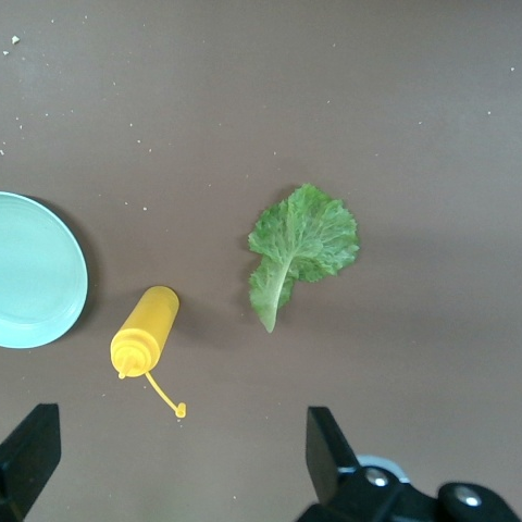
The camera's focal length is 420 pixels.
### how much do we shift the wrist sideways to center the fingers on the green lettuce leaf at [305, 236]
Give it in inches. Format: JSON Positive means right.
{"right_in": 4.6}

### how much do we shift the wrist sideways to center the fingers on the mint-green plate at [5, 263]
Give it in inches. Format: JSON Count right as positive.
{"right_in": -9.7}

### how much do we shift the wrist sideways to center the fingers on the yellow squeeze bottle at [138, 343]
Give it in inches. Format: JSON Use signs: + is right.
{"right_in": -2.2}

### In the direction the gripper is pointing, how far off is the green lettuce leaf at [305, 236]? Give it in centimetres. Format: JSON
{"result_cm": 32.2}

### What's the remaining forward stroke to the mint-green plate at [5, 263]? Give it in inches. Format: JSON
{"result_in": 14.4}

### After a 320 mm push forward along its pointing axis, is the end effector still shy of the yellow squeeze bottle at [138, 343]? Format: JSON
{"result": false}

